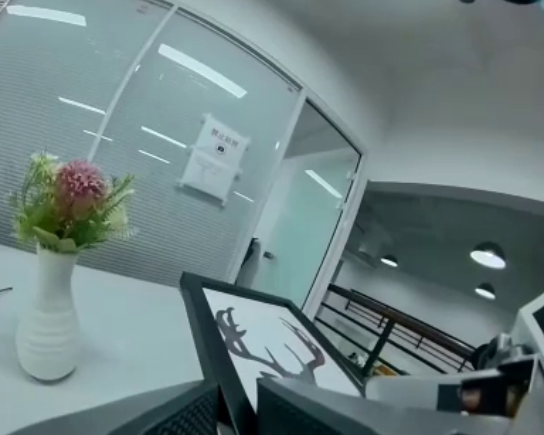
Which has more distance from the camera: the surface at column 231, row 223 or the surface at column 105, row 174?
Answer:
The surface at column 231, row 223.
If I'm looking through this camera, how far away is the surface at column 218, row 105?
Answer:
About 1.36 m.
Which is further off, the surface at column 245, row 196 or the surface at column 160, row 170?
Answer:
The surface at column 245, row 196.
